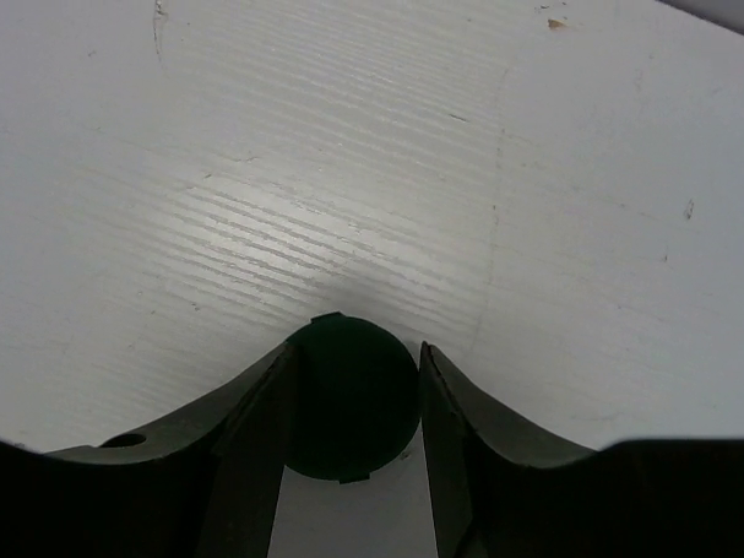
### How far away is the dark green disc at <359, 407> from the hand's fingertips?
Something like 1.7 centimeters.

